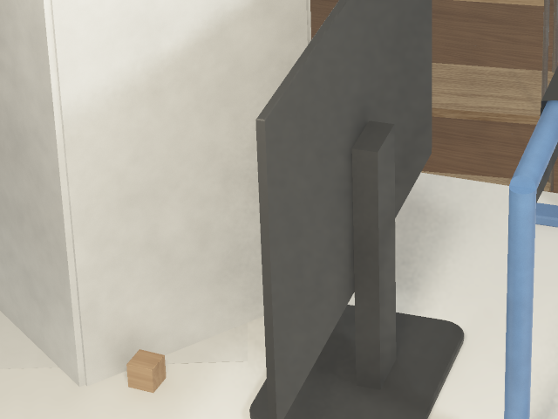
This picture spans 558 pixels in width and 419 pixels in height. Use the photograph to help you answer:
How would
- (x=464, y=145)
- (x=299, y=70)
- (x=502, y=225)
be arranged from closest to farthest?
(x=299, y=70) → (x=502, y=225) → (x=464, y=145)

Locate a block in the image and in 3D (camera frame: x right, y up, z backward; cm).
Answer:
(146, 371), at (-13.2, -16.0, -233.0)

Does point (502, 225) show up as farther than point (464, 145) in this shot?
No

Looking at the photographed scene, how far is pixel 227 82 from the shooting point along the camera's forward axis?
228.8cm

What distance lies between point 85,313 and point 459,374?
1.241 feet

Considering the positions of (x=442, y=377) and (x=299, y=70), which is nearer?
(x=299, y=70)

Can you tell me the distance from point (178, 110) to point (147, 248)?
0.484 ft

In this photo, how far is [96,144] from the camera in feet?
7.315

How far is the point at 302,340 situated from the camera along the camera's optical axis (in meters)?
2.123

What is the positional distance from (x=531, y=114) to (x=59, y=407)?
194.2 cm

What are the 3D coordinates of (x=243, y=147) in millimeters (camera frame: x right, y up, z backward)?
(-35, 61, -2336)

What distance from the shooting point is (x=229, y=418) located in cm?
230.0

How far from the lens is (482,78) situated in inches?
166.69

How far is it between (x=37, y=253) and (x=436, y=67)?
203.4cm

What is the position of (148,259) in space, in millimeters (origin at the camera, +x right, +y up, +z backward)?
(-129, -50, -2328)

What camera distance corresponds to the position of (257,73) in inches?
90.75

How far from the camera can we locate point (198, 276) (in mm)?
2375

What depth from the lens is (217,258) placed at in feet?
7.807
